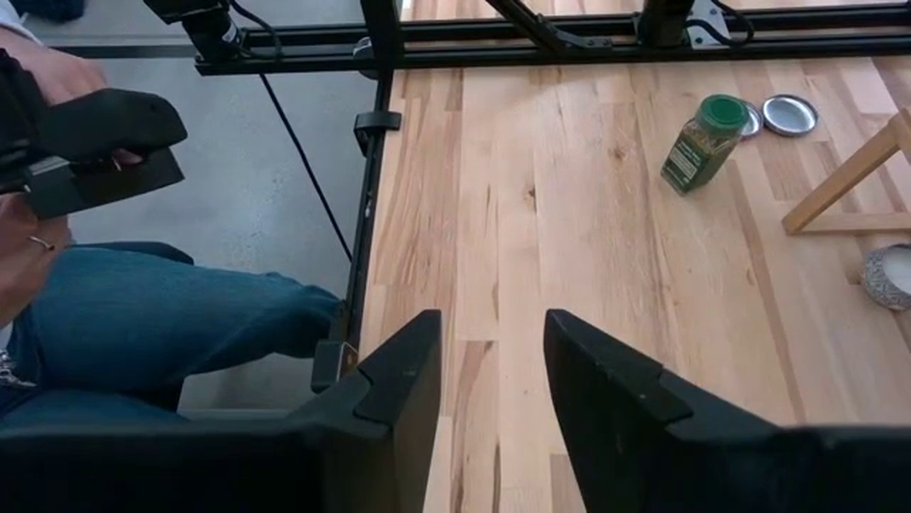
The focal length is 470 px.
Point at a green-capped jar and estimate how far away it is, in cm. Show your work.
Position in the image: (709, 134)
Edge pixels: (674, 185), (737, 99)
Size in pixels = √((737 - 674)² + (185 - 99)²) = 107 px
Physical size ≈ 10.6 cm
Depth = focal length · physical size / size in pixels = 470 · 10.6 / 107 = 46.6 cm
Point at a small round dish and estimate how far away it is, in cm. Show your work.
Position in the image: (792, 116)
Edge pixels: (763, 115), (817, 115)
Size in pixels = 817 - 763 = 54 px
Physical size ≈ 6.1 cm
Depth = focal length · physical size / size in pixels = 470 · 6.1 / 54 = 53.1 cm
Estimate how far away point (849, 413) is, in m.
0.41
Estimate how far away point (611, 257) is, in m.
0.49
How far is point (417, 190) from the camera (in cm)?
54.8
